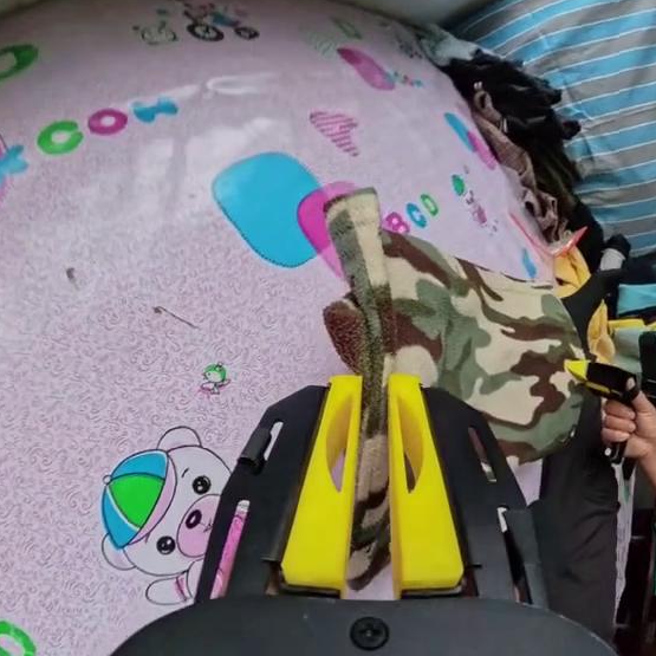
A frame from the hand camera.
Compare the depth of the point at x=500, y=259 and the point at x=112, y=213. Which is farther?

point at x=500, y=259

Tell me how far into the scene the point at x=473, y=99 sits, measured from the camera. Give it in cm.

93

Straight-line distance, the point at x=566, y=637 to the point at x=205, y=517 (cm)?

26

